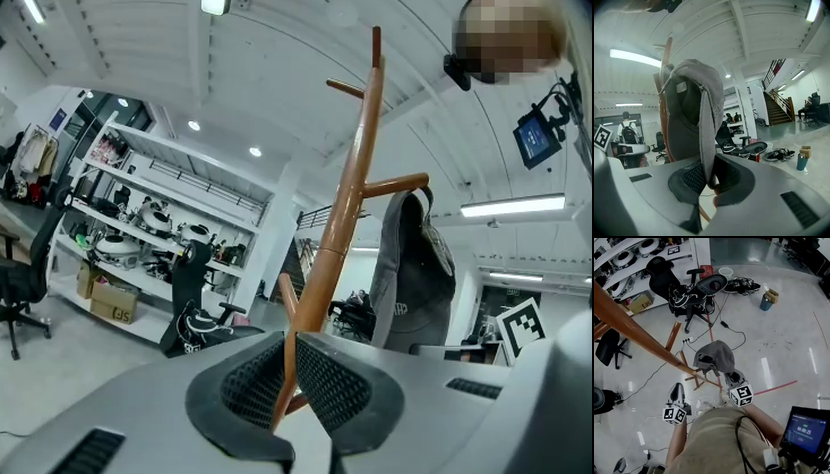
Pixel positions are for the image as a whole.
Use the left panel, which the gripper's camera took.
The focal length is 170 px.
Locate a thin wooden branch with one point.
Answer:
[291, 341]

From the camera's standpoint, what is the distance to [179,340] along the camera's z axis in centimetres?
83.0

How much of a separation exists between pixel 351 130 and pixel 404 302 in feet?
6.999

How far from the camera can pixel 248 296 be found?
188.0 cm

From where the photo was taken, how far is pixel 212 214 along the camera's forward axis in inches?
55.63

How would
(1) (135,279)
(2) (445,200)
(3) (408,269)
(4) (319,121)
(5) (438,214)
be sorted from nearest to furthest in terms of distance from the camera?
(3) (408,269), (1) (135,279), (4) (319,121), (2) (445,200), (5) (438,214)

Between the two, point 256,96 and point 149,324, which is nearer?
point 149,324

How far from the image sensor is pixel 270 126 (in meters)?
2.189

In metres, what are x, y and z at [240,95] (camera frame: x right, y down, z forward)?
(-0.651, -1.735, 1.728)

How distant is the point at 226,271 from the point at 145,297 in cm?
138.8

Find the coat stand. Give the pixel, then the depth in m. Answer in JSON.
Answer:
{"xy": [345, 195], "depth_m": 0.190}

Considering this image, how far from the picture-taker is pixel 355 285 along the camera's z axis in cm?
491.7

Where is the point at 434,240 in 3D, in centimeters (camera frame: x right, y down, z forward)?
(20.5, 0.3, 21.5)

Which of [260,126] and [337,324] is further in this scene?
[337,324]

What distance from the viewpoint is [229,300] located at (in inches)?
73.35

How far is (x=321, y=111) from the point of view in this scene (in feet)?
5.584

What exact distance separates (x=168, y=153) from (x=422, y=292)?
216.4 centimetres

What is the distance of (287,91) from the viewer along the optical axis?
155.3cm

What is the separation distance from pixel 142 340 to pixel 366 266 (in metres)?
5.170
